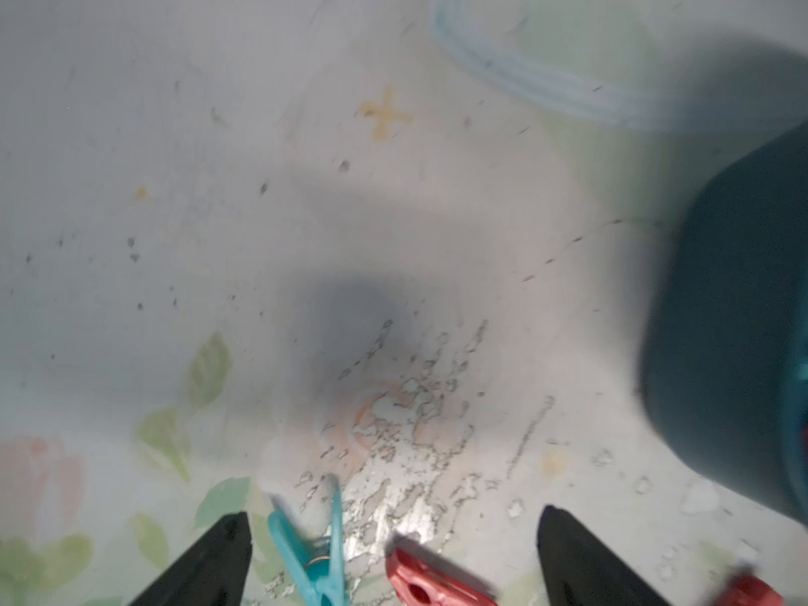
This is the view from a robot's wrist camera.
1. To grab the teal clothespin near (317, 573), do I steer left or right? Answer in a sentence.
It's left for the teal clothespin near (317, 573).
2. To grab the red clothespin near (421, 586), do I steer left or right? Answer in a sentence.
It's right for the red clothespin near (421, 586).
3. i need the depth for the teal clothespin near (317, 573)
Use cm. Tell me briefly.
Approximately 14.7 centimeters.
4. The red clothespin near (421, 586): how far in front of the fingers, along the direction the hand points? Use cm. Tell me briefly.
Around 2.2 centimeters to go.
5. which way in the cam pic up or down so the jaws face the red clothespin near (421, 586)
Answer in a sentence.
It's down.
